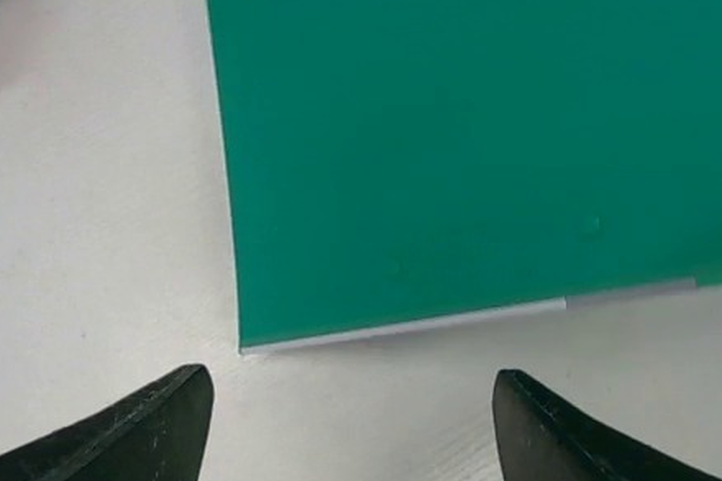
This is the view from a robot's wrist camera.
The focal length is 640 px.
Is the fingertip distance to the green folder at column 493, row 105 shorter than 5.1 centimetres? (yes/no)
no
